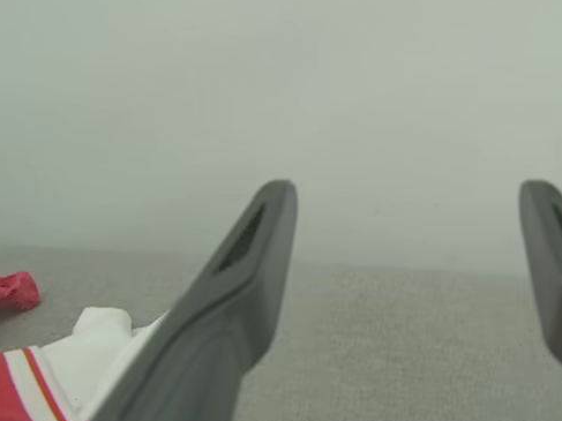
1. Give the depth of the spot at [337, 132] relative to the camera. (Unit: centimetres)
About 61.8 centimetres.
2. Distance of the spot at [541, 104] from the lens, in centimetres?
About 54.0 centimetres.
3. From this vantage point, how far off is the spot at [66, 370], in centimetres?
About 35.8 centimetres.
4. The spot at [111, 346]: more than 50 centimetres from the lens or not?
No.
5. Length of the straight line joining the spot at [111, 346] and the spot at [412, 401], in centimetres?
About 18.5 centimetres.
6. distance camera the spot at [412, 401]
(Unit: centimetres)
About 31.5 centimetres.
